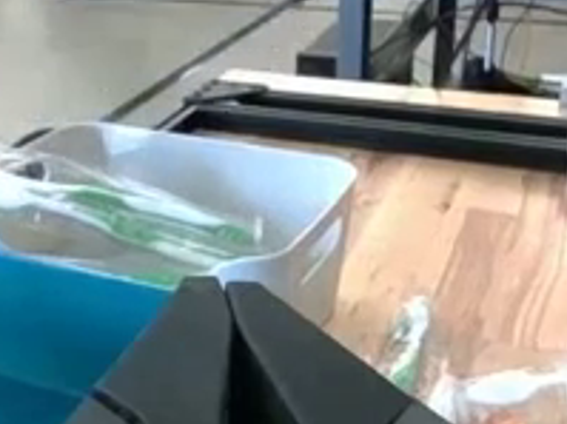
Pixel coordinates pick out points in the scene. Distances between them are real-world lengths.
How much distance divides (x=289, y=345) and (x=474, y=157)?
692mm

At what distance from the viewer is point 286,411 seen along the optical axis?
76 millimetres

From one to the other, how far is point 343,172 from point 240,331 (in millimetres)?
436

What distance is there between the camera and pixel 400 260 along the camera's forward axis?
0.602 metres

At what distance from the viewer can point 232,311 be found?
95mm

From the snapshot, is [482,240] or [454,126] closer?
[482,240]

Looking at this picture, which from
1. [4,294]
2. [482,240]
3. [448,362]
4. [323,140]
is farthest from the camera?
[323,140]

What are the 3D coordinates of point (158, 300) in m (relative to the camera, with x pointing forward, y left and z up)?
(0.424, 0.059, -0.041)

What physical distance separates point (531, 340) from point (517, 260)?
9.4 centimetres

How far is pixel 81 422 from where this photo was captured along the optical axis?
70mm

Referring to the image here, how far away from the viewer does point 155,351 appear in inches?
3.30

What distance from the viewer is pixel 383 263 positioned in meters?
0.598

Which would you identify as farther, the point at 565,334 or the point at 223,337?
the point at 565,334

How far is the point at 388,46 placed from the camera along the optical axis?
7.322ft

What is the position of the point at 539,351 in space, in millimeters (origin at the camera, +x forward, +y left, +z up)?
(510, -131, -72)

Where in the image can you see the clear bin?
(277, 200)

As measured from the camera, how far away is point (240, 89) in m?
0.862

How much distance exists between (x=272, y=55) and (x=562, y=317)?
3.664 metres
